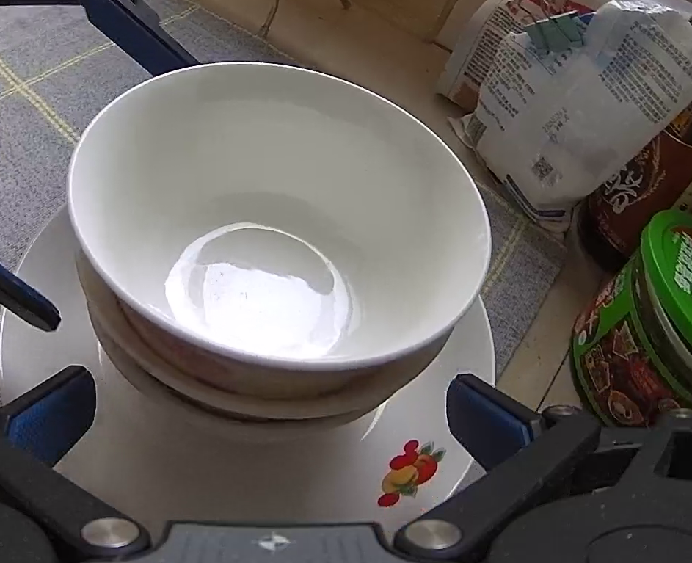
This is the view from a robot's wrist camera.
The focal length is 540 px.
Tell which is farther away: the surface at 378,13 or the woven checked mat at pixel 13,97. the surface at 378,13
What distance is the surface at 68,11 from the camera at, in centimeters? roughly 33.5 cm
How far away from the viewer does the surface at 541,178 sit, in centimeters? roughly 29.2 cm
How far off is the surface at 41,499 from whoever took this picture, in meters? roughly 0.058 m
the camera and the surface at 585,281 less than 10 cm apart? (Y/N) N
